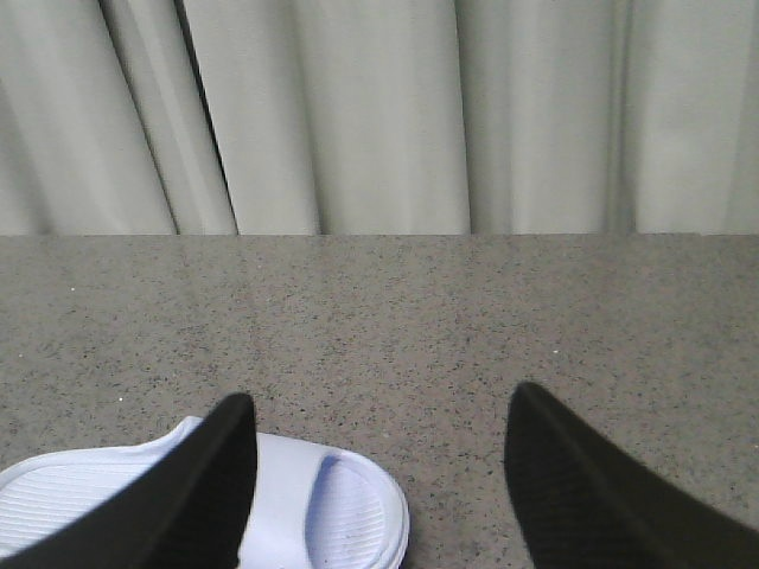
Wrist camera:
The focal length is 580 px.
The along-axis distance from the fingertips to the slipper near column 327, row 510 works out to 147 millimeters.
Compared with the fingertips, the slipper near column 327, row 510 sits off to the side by 28 millimeters left.
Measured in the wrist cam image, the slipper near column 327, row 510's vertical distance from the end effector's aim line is 156 millimeters down.
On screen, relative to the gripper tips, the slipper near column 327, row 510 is lower.
